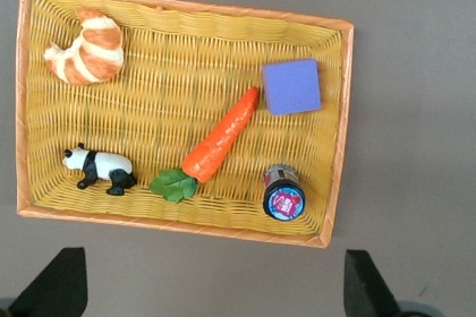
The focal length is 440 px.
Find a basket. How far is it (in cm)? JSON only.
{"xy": [195, 54], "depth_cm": 57.8}
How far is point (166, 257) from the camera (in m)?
0.616
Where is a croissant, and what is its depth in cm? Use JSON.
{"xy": [94, 57], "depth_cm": 52.6}
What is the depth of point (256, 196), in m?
0.600
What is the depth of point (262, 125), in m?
0.587
